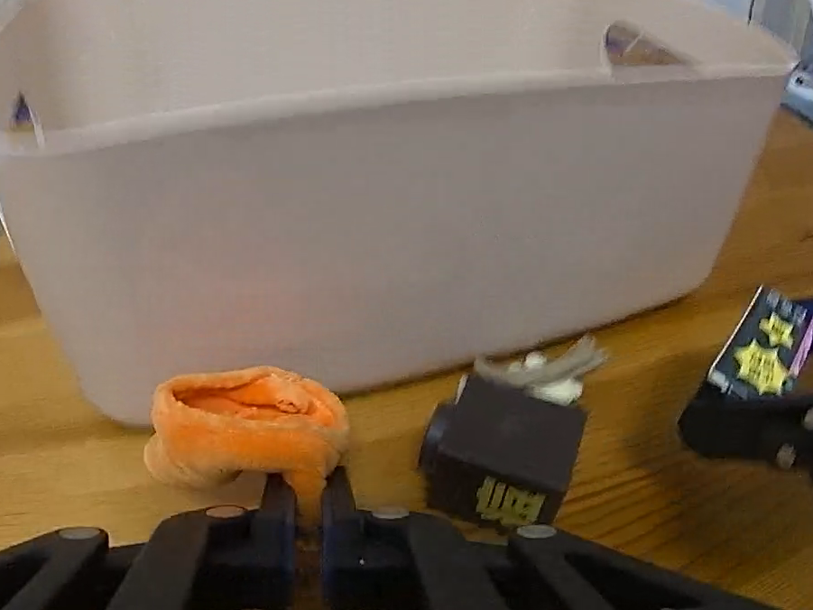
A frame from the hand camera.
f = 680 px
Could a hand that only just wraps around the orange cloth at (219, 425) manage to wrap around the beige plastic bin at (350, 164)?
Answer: No
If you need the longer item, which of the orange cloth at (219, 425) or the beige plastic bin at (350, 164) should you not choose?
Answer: The orange cloth
